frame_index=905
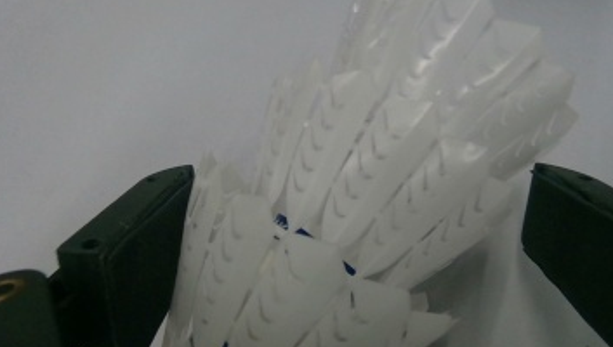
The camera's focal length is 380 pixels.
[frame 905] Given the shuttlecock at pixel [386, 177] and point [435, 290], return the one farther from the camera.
point [435, 290]
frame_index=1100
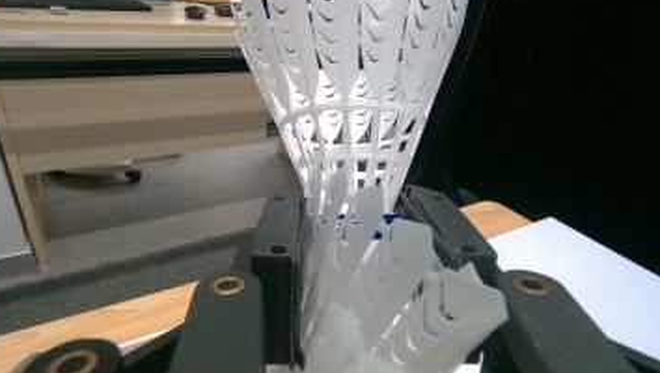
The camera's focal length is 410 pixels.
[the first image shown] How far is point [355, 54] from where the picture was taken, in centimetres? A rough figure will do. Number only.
7
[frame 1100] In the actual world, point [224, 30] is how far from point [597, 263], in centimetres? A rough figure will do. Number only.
113
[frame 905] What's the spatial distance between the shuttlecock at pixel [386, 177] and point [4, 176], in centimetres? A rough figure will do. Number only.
16
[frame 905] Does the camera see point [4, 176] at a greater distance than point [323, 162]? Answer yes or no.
yes
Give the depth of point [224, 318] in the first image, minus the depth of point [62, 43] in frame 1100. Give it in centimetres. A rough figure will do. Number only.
-91
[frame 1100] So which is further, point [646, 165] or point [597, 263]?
point [646, 165]
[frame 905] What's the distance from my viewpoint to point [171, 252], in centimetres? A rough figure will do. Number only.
8
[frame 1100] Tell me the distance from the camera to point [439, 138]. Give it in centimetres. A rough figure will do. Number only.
149
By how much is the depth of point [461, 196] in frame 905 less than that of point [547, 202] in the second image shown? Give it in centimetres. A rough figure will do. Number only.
128
